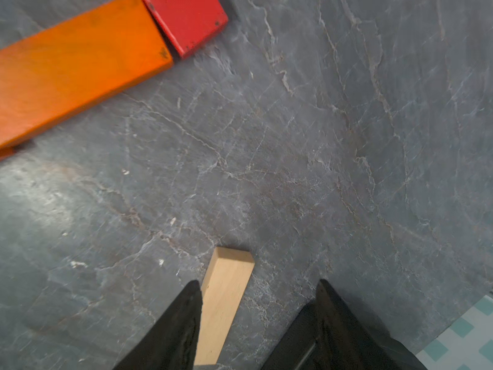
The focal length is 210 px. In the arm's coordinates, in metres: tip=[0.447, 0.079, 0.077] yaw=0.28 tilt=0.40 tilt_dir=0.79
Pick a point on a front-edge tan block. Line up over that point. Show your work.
Front-edge tan block: pixel (232, 264)
Spot straight below the gripper: (228, 226)
Offset right in the image ≈ -0.001 m
Offset up in the image ≈ -0.022 m
Image right, in the arm's axes = (cos(yaw), sin(yaw)) = (cos(0.28), sin(0.28)) = (0.961, 0.276)
Image up, in the arm's axes = (-sin(yaw), cos(yaw)) = (-0.276, 0.961)
Move = offset right × image right + offset up × image up = -0.001 × (0.961, 0.276) + (-0.022) × (-0.276, 0.961) = (0.005, -0.021) m
Target = tip + move = (0.447, 0.079) + (0.005, -0.021) = (0.452, 0.058) m
Distance to move = √(0.005² + (-0.021)²) = 0.022 m
Lined up before moving (within 0.02 m)? 0.022 ≥ 0.02, so no
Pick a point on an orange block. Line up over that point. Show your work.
Orange block: pixel (33, 84)
Spot straight below the gripper: (228, 226)
Offset right in the image ≈ -0.088 m
Offset up in the image ≈ 0.087 m
Image right, in the arm's axes = (cos(yaw), sin(yaw)) = (cos(0.28), sin(0.28)) = (0.961, 0.276)
Image up, in the arm's axes = (-sin(yaw), cos(yaw)) = (-0.276, 0.961)
Move = offset right × image right + offset up × image up = -0.088 × (0.961, 0.276) + 0.087 × (-0.276, 0.961) = (-0.109, 0.059) m
Target = tip + move = (0.447, 0.079) + (-0.109, 0.059) = (0.338, 0.138) m
Distance to move = √((-0.109)² + 0.059²) = 0.124 m
Lined up before moving (within 0.02 m)? 0.124 ≥ 0.02, so no
